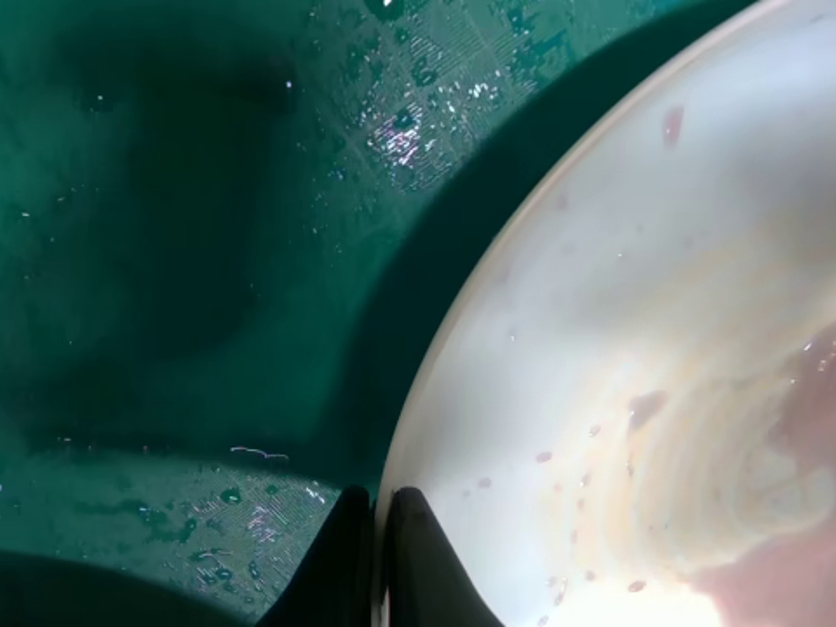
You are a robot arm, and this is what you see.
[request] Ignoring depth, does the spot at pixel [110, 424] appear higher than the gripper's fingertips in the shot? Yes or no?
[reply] Yes
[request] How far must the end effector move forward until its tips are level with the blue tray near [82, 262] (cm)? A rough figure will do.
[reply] Approximately 1 cm
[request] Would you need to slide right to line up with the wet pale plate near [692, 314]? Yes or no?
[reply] Yes
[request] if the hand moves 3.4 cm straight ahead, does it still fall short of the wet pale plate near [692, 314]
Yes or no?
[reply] No
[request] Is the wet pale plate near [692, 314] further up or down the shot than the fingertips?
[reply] Up
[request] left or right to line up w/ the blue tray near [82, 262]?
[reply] Left
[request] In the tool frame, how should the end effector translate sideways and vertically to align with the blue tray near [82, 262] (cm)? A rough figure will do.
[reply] 4 cm to the left; 4 cm up
